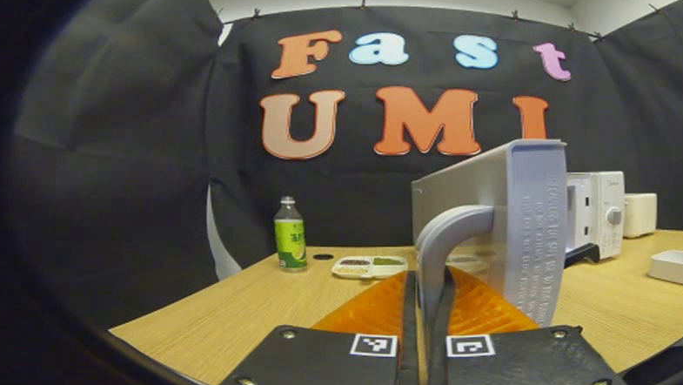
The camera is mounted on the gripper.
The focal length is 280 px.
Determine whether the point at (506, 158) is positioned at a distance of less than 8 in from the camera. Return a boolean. true
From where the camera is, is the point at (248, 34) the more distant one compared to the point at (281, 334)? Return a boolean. true
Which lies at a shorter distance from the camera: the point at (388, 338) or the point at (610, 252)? the point at (388, 338)
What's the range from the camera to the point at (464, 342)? 2.7 in
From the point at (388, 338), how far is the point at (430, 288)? 1.9 in
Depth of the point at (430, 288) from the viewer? 4.7 in
